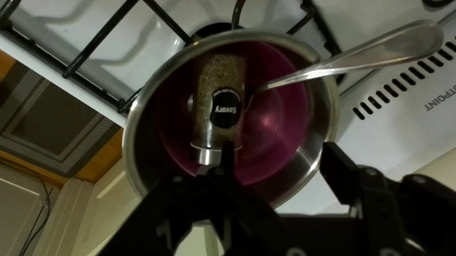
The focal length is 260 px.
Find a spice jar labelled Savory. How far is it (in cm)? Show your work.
Position in the image: (217, 112)
Edge pixels: (193, 107), (243, 109)
Span in the image = √((243 - 193)² + (109 - 107)²) = 50 px
Real span ≈ 4.0 cm
Distance = focal length × real span / span in the image = 260 × 4.0 / 50 = 20.8 cm
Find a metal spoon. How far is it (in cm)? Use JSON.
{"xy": [412, 42], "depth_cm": 15.1}
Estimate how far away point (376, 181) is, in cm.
11.5
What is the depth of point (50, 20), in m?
0.256
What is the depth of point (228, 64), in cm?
19.3
